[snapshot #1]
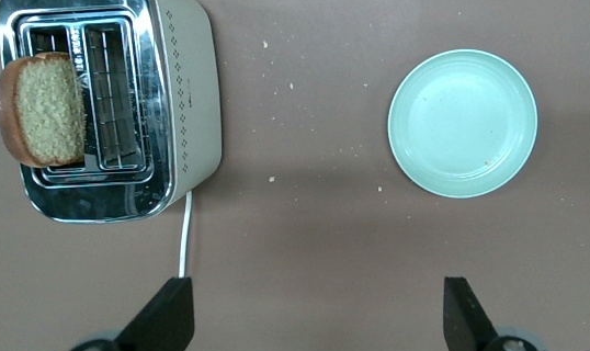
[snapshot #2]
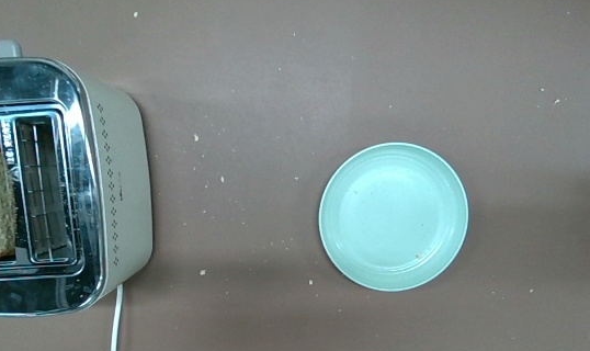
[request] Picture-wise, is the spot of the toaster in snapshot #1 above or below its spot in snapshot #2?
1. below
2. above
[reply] 2
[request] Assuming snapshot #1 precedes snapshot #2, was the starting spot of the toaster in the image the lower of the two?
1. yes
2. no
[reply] 2
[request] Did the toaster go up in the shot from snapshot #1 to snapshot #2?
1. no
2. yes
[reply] 1
